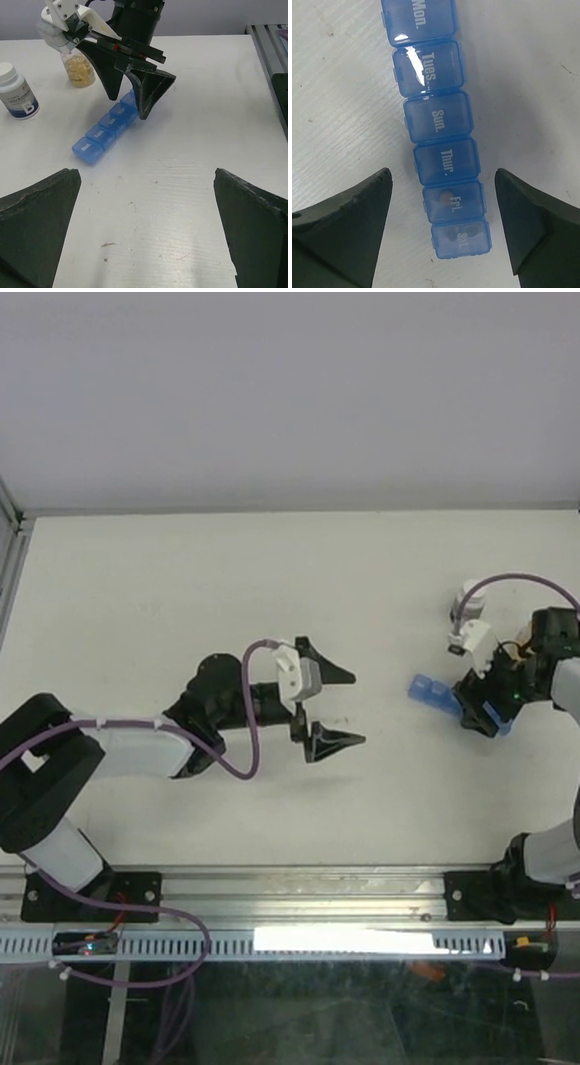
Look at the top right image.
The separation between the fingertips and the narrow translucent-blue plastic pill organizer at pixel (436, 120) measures 3.4 cm.
